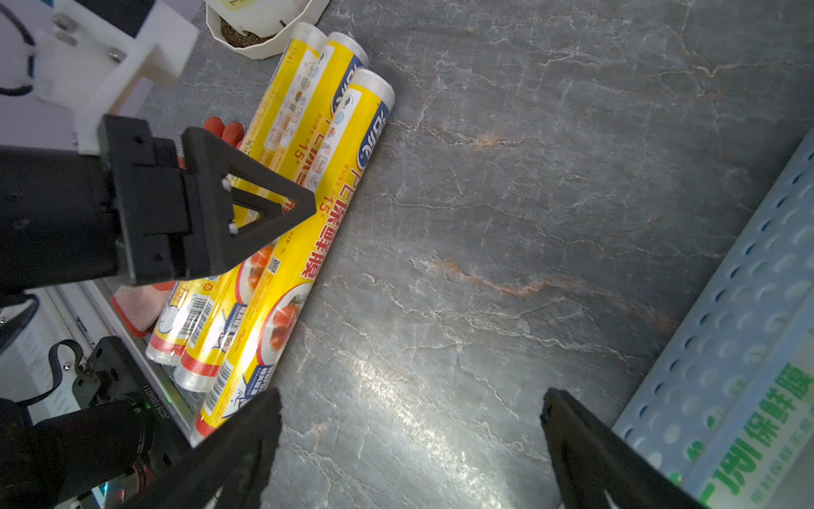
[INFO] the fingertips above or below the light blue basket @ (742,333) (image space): below
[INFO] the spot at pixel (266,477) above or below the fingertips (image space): below
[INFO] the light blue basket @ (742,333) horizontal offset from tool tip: 14.9 cm to the right
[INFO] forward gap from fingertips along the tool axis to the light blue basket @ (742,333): 3.7 cm
